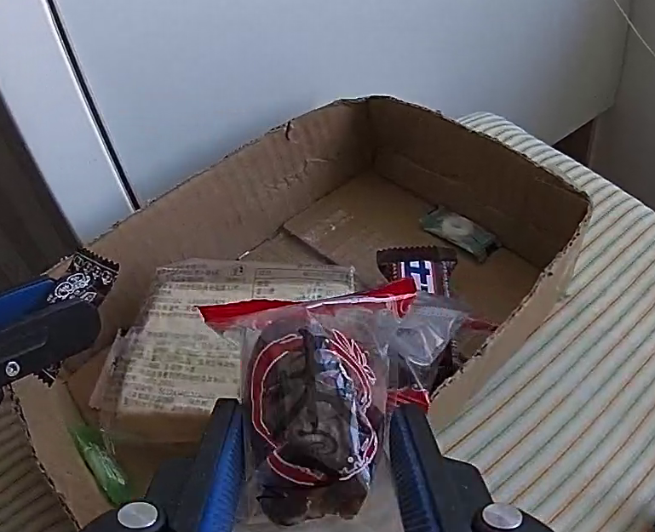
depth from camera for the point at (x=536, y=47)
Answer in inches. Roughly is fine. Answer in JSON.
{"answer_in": 18}

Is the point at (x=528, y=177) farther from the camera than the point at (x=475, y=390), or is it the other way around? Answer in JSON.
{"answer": "point at (x=528, y=177)"}

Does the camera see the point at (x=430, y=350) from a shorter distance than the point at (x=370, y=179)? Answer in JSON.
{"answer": true}

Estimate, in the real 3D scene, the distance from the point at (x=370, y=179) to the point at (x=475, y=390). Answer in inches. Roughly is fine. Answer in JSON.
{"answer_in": 7}

